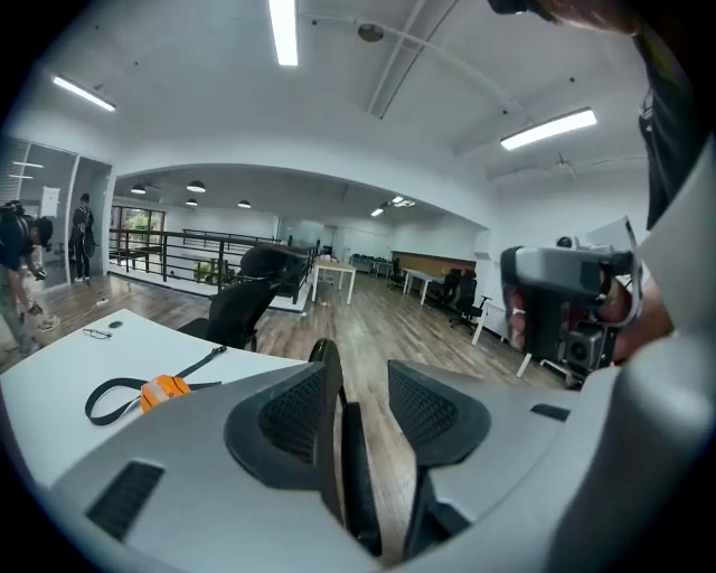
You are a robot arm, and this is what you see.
[INFO] which nearer point 375,345 vs point 508,203: point 375,345
[INFO] distance camera to point 383,246 (metres): 5.40
[INFO] point 467,296 depth (metres): 2.99
[INFO] lens-to-point 332,284 distance (metres): 4.78
[INFO] closest to lens, point 472,307 or point 380,297: point 472,307
[INFO] spatial distance point 383,246 to point 467,296 (metres): 3.11
